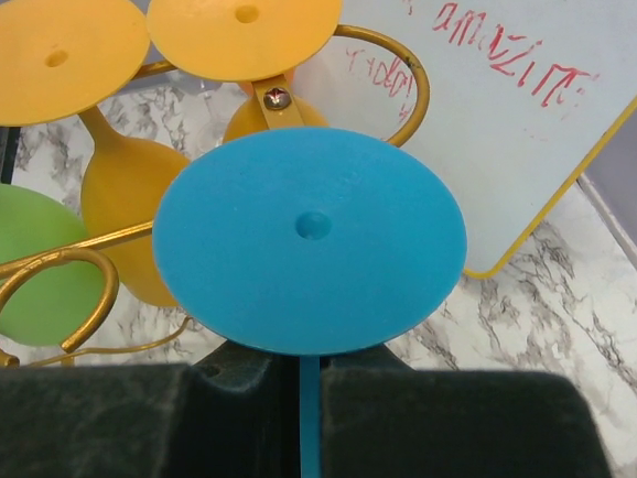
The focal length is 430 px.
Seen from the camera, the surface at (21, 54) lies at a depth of 0.16 m.
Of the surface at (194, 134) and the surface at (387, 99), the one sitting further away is the surface at (194, 134).
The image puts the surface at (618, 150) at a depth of 0.47 m.
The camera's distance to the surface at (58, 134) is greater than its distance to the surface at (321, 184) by 0.51 m.
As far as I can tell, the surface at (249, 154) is 0.11 m from the camera.
